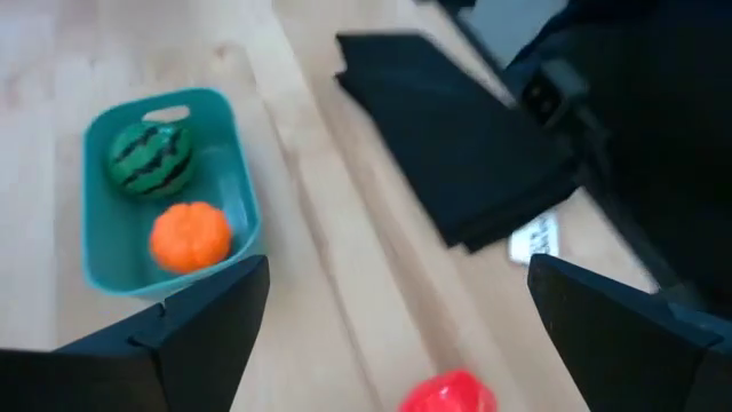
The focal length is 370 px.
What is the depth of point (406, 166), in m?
0.31
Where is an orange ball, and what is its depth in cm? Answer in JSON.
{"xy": [191, 230], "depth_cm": 24.3}
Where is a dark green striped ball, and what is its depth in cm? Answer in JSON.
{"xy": [151, 152], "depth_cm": 25.1}
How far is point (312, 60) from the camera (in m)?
0.38
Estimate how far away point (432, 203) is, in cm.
29.2
